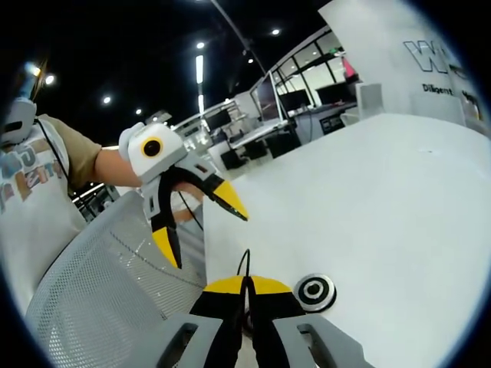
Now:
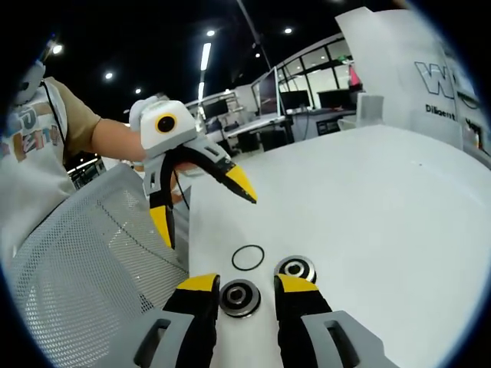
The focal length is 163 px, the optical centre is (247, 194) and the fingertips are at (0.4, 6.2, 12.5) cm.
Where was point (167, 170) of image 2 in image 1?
[165, 192]
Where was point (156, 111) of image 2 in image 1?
[141, 137]
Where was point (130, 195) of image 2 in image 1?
[139, 220]
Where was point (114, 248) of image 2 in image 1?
[131, 274]
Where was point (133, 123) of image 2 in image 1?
[122, 152]
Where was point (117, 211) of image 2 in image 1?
[129, 237]
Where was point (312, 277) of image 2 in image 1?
[332, 294]
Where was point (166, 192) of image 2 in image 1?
[167, 213]
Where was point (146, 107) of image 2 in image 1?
[132, 135]
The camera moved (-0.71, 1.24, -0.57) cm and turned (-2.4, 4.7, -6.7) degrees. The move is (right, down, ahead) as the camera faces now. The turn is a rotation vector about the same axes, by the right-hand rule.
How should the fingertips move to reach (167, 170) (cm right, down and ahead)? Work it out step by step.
Same point in image 1: (165, 192)
Lens distortion: too large to triangulate
Depth ≈ 20.3 cm
Right of the camera ≈ -11.0 cm
Down from the camera ≈ -3.3 cm
From the fingertips = (right, down, depth) − fingertips = (-11.0, -3.3, 20.3) − (0.4, 6.2, 12.5) = (-11.4, -9.5, 7.8) cm
Between the fingers? no
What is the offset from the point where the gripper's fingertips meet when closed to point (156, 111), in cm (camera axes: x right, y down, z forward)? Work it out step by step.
Same point in image 1: (141, 137)
Lens distortion: too large to triangulate
Depth ≈ 15.6 cm
Right of the camera ≈ -11.0 cm
Down from the camera ≈ -10.1 cm
From the fingertips = (right, down, depth) − fingertips = (-11.0, -10.1, 15.6) − (0.4, 6.2, 12.5) = (-11.4, -16.3, 3.1) cm
Between the fingers? no
